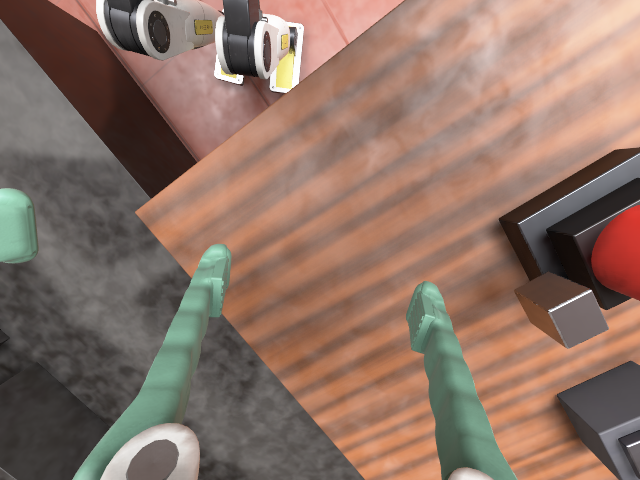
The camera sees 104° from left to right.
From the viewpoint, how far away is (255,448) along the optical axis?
0.849 meters

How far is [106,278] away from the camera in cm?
69.8

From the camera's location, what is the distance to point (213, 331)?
0.735 meters

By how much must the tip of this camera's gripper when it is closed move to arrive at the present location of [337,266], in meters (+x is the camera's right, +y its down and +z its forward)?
(0.019, 0.001, 0.121)

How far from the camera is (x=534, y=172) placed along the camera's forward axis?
10.40 inches

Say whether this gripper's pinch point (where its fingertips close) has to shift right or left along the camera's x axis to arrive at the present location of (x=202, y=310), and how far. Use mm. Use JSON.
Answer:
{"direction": "left", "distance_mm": 53}

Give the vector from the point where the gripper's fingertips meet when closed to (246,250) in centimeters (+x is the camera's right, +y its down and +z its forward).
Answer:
(-8.7, -1.8, 11.7)

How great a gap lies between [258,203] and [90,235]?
67.2 cm

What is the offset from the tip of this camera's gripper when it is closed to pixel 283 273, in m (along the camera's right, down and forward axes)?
(-0.045, 0.010, 0.124)

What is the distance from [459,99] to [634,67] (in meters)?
0.165

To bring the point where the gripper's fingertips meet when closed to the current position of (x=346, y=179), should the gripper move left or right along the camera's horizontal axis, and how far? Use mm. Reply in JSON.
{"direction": "right", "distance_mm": 27}

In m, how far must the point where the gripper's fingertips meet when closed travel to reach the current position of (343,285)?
0.132

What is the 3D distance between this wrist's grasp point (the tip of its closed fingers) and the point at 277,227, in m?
0.128

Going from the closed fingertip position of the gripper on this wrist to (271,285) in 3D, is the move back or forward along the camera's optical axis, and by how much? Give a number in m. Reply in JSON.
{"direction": "forward", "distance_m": 0.128}

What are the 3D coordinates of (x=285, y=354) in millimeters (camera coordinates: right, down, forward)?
(-45, 151, 327)

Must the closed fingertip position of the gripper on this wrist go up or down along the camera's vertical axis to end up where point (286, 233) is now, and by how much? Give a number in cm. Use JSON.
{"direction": "up", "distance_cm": 3.7}

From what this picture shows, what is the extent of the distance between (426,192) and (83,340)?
1.023 metres

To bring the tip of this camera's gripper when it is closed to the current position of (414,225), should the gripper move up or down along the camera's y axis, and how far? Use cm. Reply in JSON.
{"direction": "up", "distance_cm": 4.6}

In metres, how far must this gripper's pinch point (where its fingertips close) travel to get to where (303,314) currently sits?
0.153

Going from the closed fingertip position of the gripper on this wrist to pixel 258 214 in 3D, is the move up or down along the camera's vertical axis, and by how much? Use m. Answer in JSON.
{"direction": "up", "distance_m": 0.059}
